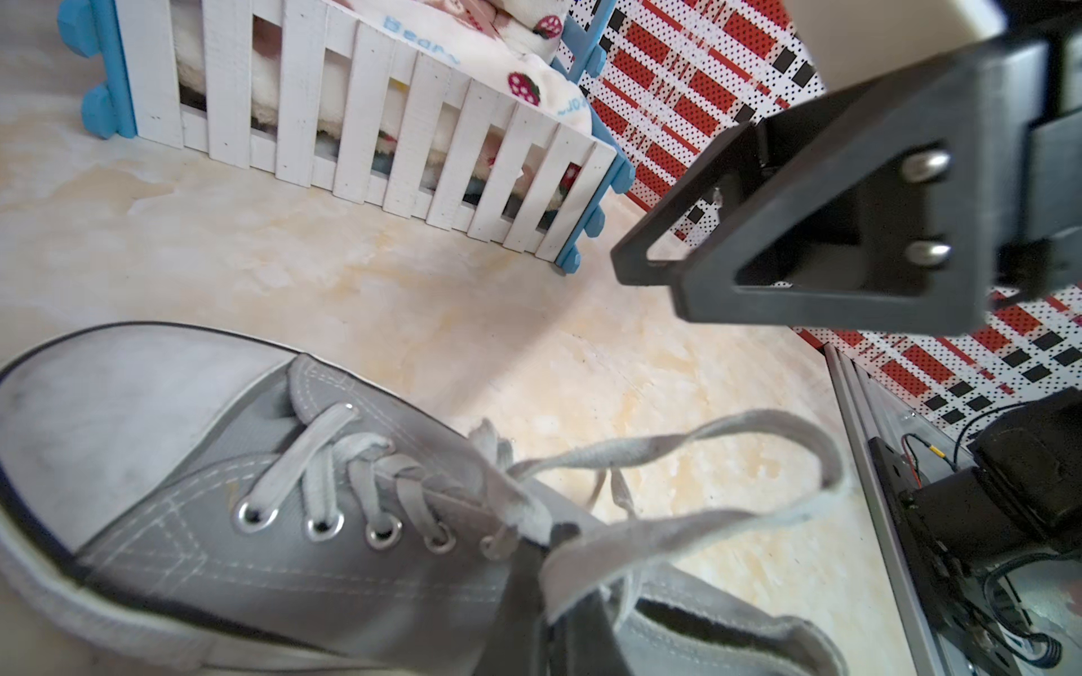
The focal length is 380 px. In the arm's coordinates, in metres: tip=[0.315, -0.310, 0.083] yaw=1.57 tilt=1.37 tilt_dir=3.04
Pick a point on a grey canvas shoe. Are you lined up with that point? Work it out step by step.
Grey canvas shoe: at (245, 515)
Going straight down, the gripper lands at: (502, 590)
Gap right in the picture ≈ -0.072 m
Gap up in the picture ≈ 0.006 m
Picture right, in the arm's axes = (cos(yaw), sin(yaw)) = (cos(1.57), sin(1.57)) = (0.001, 1.000)
Picture up, in the arm's axes = (-sin(yaw), cos(yaw)) = (-1.000, 0.001)
Move = gap right × picture right + gap up × picture up = -0.072 × (0.001, 1.000) + 0.006 × (-1.000, 0.001) = (-0.006, -0.072) m
New position = tip + move = (0.315, -0.310) + (-0.006, -0.072) = (0.309, -0.382) m
Distance to move = √((-0.006)² + (-0.072)²) = 0.072 m
Lined up (within 0.02 m)? 0.072 ≥ 0.02, so no
